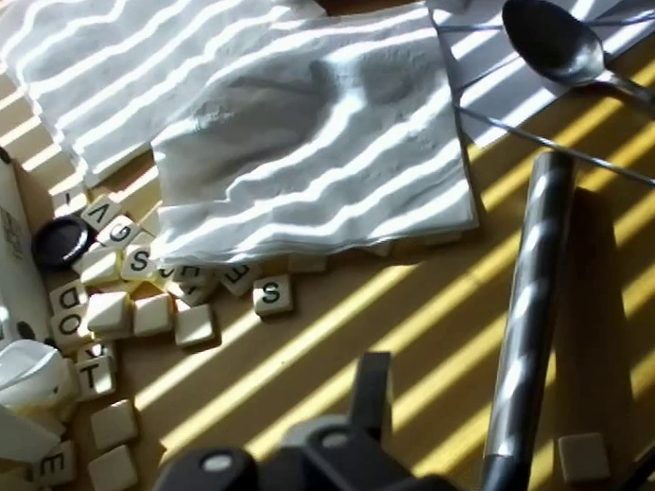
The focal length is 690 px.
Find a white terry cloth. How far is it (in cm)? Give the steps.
Location: (313, 163)
Endpoints: (156, 164), (453, 112)
Span in the image = sqrt((453 - 156)^2 + (164 - 112)^2) = 302 px
Actual span: about 15.7 cm
Distance from the camera = focal length * actual span / span in the image = 690 * 15.7 / 302 = 35.9 cm
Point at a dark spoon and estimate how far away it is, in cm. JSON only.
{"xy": [557, 43], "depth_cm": 37.0}
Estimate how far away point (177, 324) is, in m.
0.334
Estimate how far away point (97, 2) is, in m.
0.443
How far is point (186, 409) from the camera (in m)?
0.316
